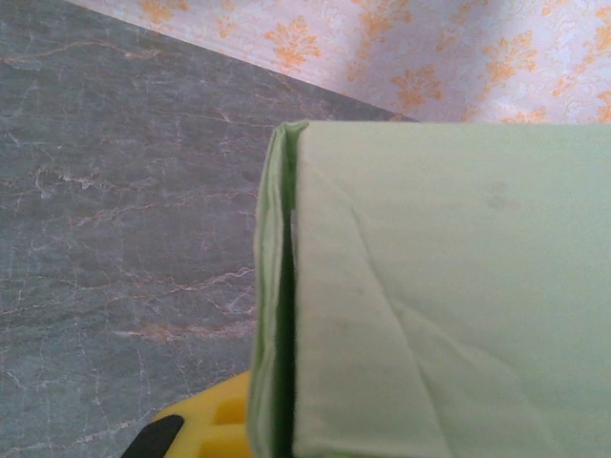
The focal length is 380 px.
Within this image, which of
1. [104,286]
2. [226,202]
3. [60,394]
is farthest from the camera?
[226,202]

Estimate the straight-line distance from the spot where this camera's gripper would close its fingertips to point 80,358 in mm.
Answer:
168

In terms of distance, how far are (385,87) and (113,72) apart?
27.7cm

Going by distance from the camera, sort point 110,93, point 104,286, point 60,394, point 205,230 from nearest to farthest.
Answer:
point 60,394, point 104,286, point 205,230, point 110,93

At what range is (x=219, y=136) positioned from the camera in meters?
0.332

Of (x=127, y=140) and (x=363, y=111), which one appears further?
(x=363, y=111)

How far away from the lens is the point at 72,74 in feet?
1.061

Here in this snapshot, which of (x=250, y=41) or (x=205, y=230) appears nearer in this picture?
(x=205, y=230)

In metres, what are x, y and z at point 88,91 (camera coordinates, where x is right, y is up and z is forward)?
(-0.182, 0.119, 0.318)

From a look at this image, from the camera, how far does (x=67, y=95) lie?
1.010 ft

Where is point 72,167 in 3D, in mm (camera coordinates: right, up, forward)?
(-166, 45, 270)

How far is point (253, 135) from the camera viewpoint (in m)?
0.346

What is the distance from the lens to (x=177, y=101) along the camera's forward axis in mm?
342

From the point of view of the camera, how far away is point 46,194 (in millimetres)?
253

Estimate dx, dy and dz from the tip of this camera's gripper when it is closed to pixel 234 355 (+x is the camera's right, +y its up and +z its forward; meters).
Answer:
(-0.042, -0.042, 0.135)

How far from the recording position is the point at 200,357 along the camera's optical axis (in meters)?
0.222

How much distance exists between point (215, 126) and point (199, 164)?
0.167 feet

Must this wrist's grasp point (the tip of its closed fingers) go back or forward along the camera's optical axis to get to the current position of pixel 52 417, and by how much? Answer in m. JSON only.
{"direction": "forward", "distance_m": 0.092}

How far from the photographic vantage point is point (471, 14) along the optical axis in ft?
1.157

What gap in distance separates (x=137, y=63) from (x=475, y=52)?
33.6 cm

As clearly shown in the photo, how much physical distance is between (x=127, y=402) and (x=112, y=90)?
10.25 inches

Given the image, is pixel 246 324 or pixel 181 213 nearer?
pixel 246 324

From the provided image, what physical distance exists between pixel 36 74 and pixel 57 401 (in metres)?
0.267

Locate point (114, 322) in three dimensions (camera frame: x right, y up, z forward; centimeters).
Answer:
(-11.0, -5.5, 21.9)

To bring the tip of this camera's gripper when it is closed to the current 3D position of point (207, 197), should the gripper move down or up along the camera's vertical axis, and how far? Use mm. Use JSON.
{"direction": "up", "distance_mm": 59}

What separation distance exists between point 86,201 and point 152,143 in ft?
0.244

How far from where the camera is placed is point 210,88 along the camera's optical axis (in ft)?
1.204
